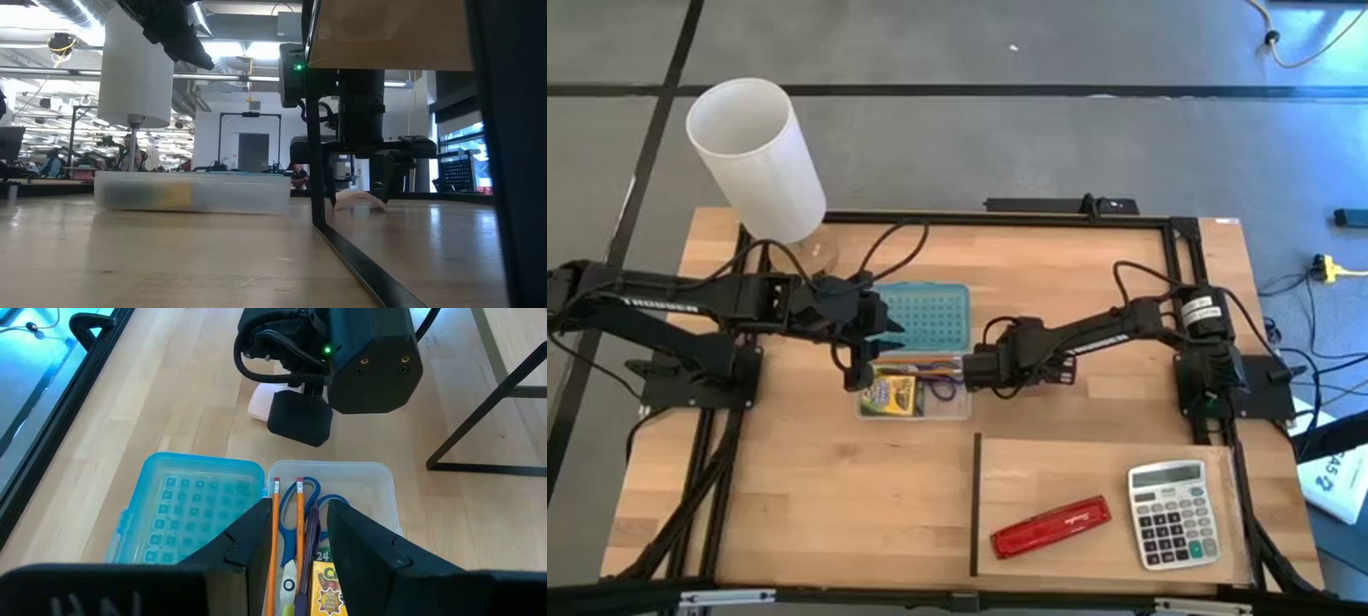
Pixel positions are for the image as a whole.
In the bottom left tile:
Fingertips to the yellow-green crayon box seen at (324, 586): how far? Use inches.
6.5

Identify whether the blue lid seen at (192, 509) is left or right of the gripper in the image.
left

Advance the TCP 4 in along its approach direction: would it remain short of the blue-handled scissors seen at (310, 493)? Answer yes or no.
yes

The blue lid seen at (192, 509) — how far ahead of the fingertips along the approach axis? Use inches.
7.1

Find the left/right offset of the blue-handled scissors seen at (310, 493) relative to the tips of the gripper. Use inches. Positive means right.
1.1

